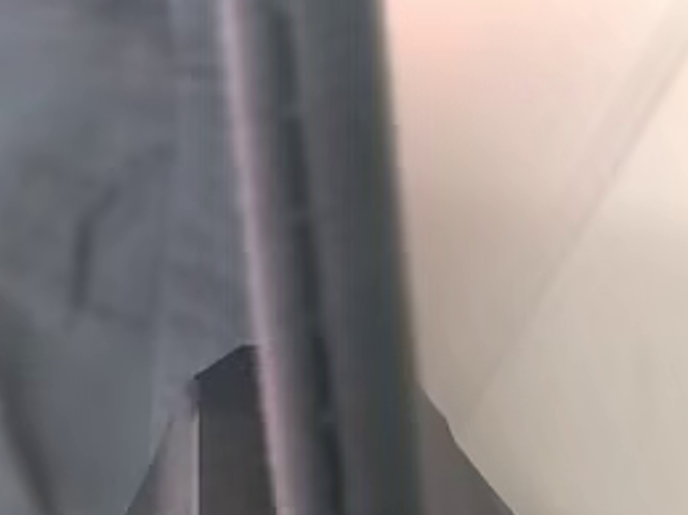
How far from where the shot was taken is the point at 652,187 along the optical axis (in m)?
0.27

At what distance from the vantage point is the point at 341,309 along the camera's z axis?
7.0 centimetres

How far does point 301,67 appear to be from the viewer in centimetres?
7.1

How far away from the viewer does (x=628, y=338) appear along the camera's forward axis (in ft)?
0.84

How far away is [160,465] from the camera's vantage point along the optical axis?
75 mm

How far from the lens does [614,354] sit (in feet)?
0.83

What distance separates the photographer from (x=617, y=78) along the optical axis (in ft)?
0.97
